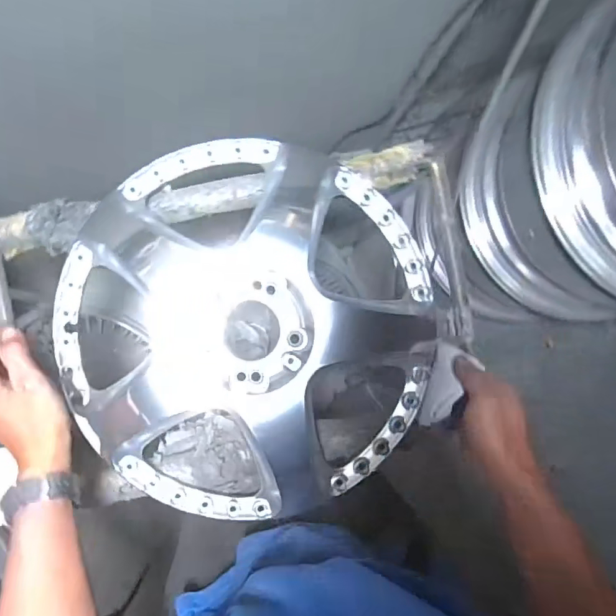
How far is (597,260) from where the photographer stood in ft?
2.214

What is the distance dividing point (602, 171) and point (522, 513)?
1.470 feet

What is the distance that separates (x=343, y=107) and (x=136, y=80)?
0.339 metres

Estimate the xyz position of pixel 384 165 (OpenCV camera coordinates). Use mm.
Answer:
(88, -167, 571)

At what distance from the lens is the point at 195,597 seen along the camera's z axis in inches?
18.18

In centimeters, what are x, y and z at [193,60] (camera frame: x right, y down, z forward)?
(-18.4, -39.4, 76.2)

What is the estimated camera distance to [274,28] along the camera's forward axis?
0.766m

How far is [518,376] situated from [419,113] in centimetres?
71.3

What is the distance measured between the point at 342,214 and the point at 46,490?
410 millimetres

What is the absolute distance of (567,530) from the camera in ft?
1.196

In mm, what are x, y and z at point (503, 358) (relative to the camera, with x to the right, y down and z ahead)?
(502, 135, 1240)

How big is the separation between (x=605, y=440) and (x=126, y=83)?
63.11 inches

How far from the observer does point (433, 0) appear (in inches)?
28.91

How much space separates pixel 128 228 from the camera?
1.661ft

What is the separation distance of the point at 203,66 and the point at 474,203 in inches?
20.43

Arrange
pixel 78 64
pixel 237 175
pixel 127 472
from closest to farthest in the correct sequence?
pixel 127 472, pixel 237 175, pixel 78 64

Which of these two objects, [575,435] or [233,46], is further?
[575,435]

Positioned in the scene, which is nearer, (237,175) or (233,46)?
(237,175)

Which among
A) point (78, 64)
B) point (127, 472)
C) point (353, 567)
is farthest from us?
point (78, 64)

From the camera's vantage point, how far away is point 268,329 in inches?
22.95

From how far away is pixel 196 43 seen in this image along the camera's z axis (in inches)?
29.60

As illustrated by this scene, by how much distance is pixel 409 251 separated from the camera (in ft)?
1.796

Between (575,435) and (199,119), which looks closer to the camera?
(199,119)
